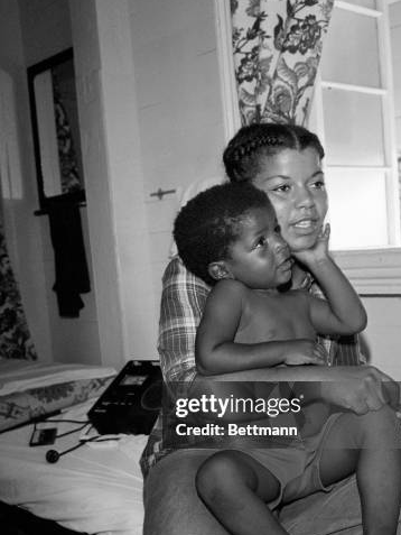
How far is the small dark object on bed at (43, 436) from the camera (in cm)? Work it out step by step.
Edge pixels: (30, 437), (56, 437)
True span ≈ 7.5 cm
Span in pixels = 56 - 30 = 26 px
Focal length ≈ 650 px
Depth = focal length * true span / span in pixels = 650 * 7.5 / 26 = 187.5 cm
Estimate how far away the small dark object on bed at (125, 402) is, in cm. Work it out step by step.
Edge pixels: (88, 412), (159, 411)
True span ≈ 20.5 cm
Span in pixels = sqrt((159 - 88)^2 + (412 - 411)^2) = 71 px
Depth = focal length * true span / span in pixels = 650 * 20.5 / 71 = 187.7 cm
